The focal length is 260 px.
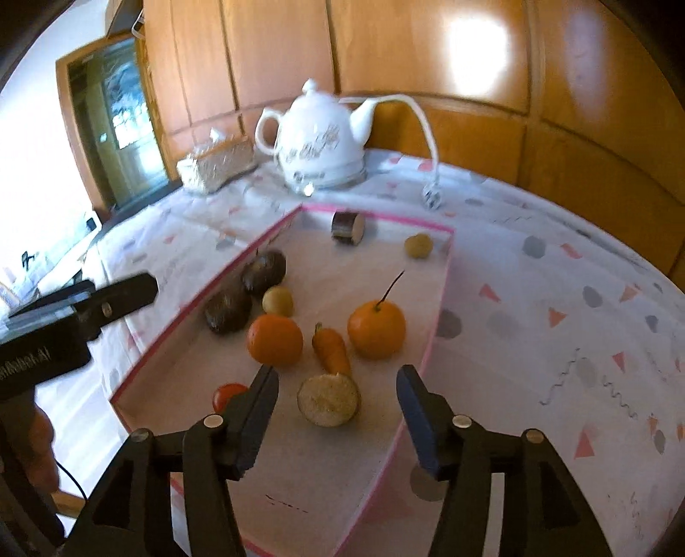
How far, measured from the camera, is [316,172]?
39.1cm

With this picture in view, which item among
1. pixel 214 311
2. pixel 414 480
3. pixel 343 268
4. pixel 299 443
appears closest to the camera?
pixel 414 480

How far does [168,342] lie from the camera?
0.604 ft

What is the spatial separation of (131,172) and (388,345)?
4.520 metres

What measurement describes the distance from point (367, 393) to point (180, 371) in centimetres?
15.2

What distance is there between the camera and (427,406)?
0.083m

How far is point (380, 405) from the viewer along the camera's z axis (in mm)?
157

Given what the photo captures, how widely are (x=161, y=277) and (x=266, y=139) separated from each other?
0.558 m

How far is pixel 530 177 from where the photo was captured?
322 mm

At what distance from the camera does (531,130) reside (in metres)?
0.270

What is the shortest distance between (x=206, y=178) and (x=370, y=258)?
45.3cm

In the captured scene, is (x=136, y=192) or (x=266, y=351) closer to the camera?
(x=266, y=351)

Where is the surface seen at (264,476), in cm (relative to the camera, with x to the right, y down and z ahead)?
(-4.4, 10.8, 12.8)

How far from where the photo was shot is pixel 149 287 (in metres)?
0.111

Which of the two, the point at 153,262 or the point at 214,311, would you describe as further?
the point at 153,262

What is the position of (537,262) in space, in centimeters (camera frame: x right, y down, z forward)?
(24.0, -4.2, 24.7)

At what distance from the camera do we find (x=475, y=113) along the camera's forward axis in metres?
0.315
